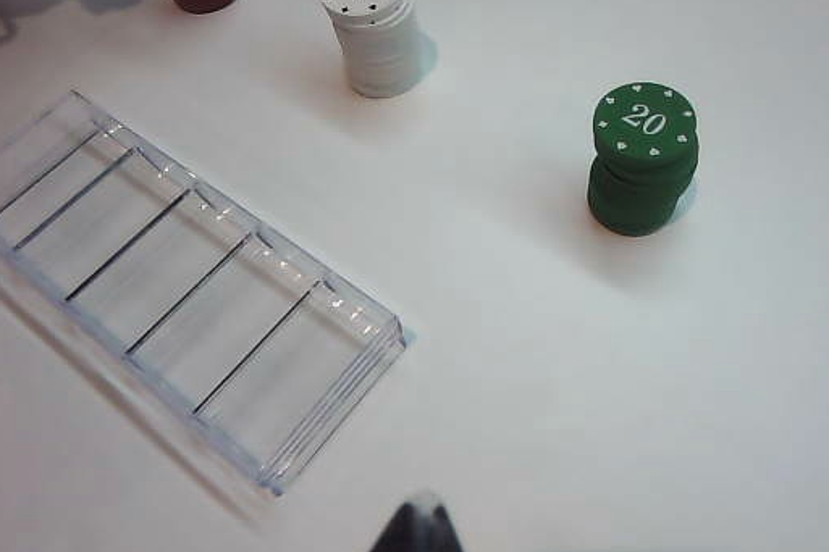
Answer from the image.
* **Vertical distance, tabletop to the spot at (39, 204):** 0 millimeters
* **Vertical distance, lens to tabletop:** 277 millimeters
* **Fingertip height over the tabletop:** 177 millimeters
